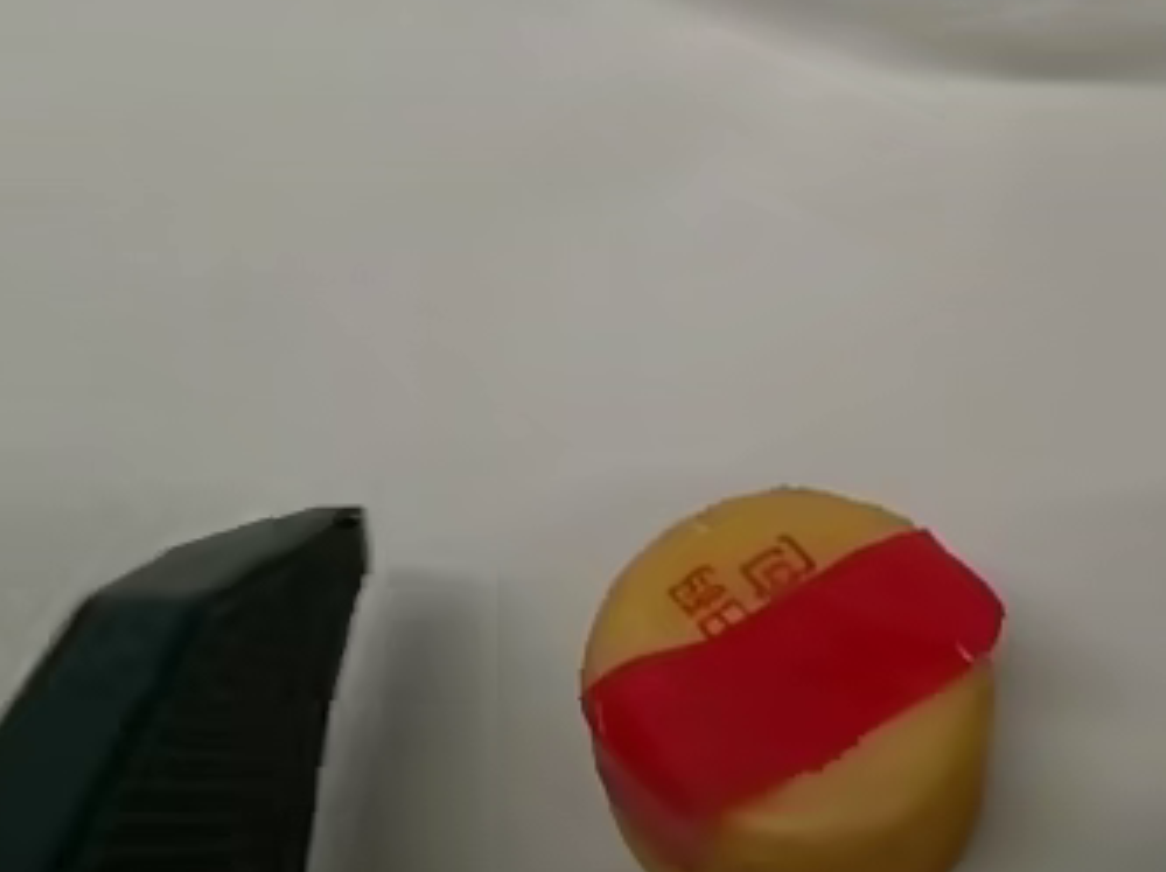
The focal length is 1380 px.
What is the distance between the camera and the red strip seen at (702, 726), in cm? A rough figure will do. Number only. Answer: 9
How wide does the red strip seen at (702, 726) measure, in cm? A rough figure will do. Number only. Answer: 1
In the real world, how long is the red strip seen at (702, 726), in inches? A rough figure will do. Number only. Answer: 1
